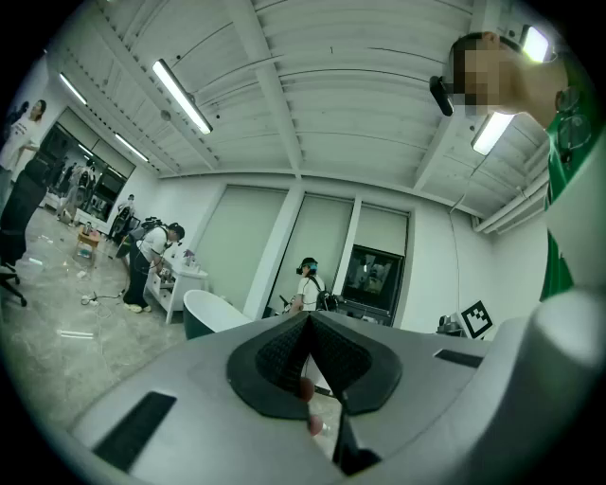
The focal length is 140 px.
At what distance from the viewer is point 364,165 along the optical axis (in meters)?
1.716

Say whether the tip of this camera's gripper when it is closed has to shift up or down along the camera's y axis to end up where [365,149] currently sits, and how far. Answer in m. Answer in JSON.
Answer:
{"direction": "up", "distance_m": 1.182}

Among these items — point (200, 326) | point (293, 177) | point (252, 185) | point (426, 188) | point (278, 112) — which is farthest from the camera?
point (252, 185)

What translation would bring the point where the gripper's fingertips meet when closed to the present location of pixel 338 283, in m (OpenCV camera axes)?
(0.357, 0.415, 1.456)

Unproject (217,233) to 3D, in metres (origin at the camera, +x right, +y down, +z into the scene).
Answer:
(-1.608, -0.161, 2.349)

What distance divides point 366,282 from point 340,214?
1.023 metres

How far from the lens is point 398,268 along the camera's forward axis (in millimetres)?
1696

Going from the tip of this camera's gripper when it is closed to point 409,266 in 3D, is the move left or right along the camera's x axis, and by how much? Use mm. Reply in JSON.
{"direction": "right", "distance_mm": 1239}

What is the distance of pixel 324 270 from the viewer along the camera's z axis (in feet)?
6.015

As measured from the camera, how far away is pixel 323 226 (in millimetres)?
2034

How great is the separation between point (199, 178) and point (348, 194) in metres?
3.440

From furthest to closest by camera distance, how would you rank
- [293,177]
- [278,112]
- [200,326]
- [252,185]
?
1. [252,185]
2. [293,177]
3. [278,112]
4. [200,326]

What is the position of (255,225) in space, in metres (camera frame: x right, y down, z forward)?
(-0.833, -0.269, 2.258)

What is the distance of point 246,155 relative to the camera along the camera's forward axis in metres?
2.175

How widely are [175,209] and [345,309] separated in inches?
158.89

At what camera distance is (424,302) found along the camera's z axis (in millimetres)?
1256

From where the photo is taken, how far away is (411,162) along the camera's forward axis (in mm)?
1373

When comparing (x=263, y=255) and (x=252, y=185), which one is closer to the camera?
(x=263, y=255)

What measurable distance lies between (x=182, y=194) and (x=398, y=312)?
15.768 feet

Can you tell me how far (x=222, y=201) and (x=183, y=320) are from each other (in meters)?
2.250

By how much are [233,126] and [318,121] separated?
1257 millimetres

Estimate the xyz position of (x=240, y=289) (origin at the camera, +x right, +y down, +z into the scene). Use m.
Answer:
(-0.976, 0.695, 1.950)

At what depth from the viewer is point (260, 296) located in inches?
66.71

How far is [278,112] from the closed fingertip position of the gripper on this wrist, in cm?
178.3

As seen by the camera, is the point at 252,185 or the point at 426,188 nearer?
the point at 426,188

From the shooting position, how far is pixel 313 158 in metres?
1.900

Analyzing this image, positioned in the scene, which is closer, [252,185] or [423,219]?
[423,219]
